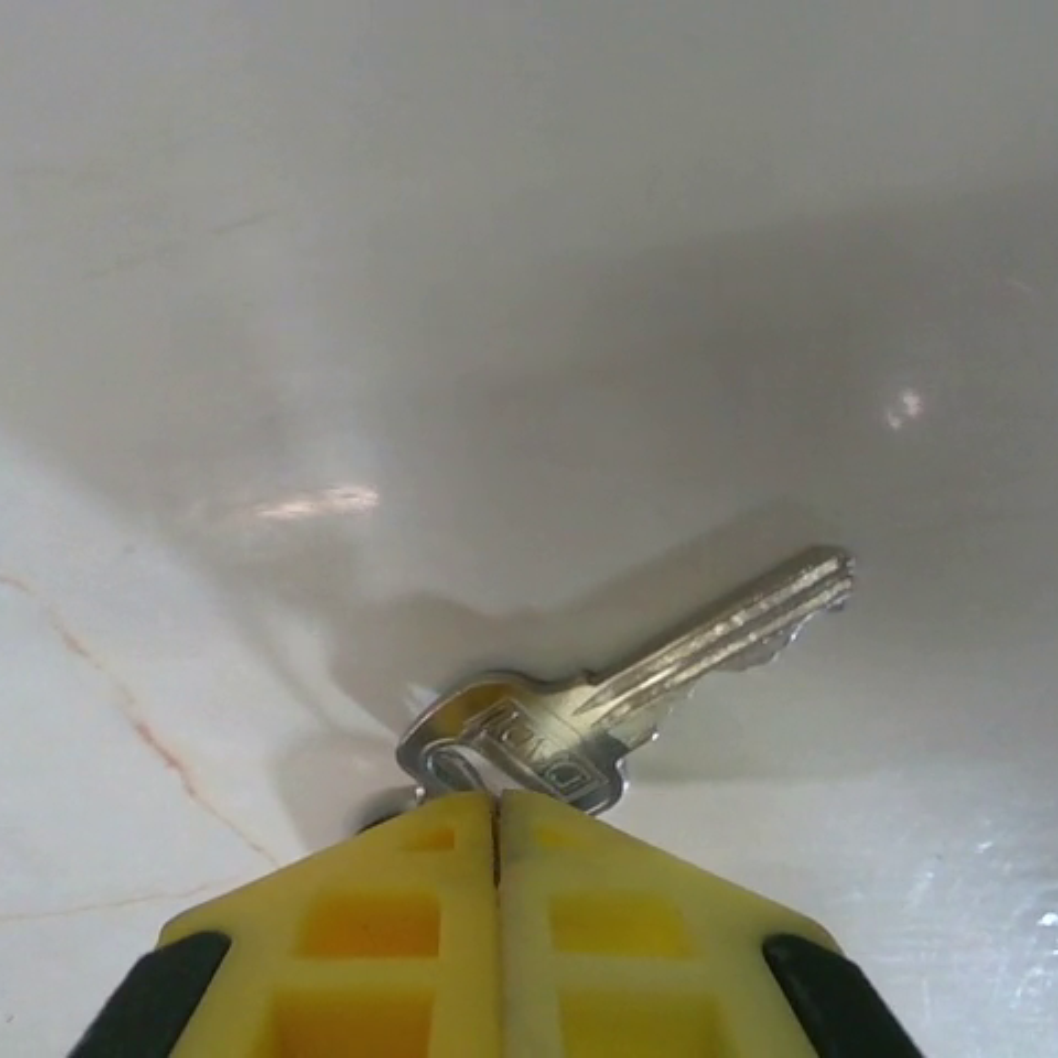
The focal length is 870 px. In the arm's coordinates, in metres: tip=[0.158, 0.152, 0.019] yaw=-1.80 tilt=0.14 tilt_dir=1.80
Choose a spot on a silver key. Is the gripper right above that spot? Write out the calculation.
Silver key: at (710, 644)
Spot straight below the gripper: (506, 783)
Error right in the picture ≈ 0.021 m
Error up in the picture ≈ 0.021 m
Picture right, in the arm's axes = (cos(yaw), sin(yaw)) = (cos(-1.80), sin(-1.80)) = (-0.227, -0.974)
Picture up, in the arm's axes = (-sin(yaw), cos(yaw)) = (0.974, -0.227)
Move = error right · picture right + error up · picture up = 0.021 · (-0.227, -0.974) + 0.021 · (0.974, -0.227) = (0.016, -0.025) m
Goal = tip + move = (0.158, 0.152) + (0.016, -0.025) = (0.174, 0.127) m
Length of the move = √(0.016² + (-0.025)²) = 0.030 m
Lined up (within 0.02 m)? 0.030 ≥ 0.02, so no
